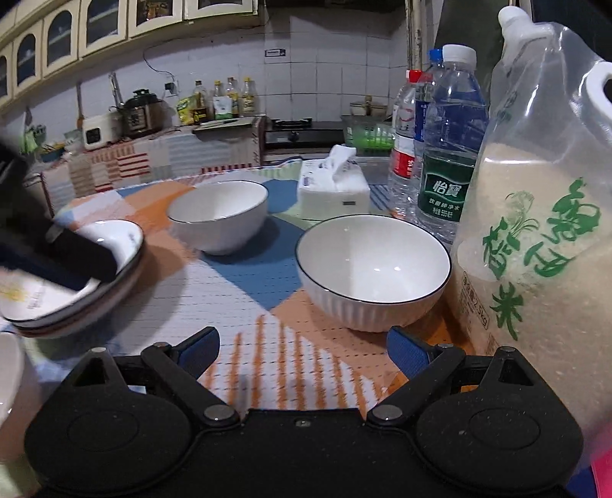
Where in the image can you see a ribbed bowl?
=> x=373, y=276
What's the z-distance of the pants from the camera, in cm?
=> not found
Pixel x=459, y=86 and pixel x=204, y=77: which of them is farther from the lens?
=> pixel x=204, y=77
